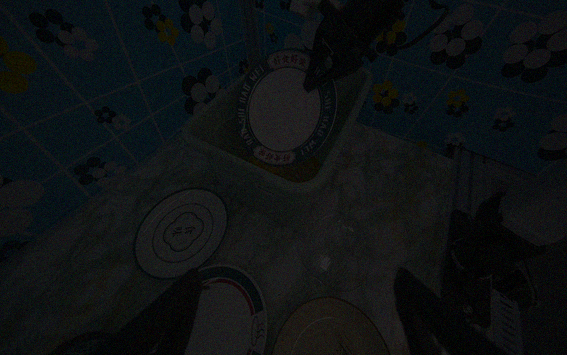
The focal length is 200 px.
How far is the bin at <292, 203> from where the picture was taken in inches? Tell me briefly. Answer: 12.2 inches, roughly.
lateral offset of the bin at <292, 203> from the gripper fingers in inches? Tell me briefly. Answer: It comes to 0.1 inches to the left.
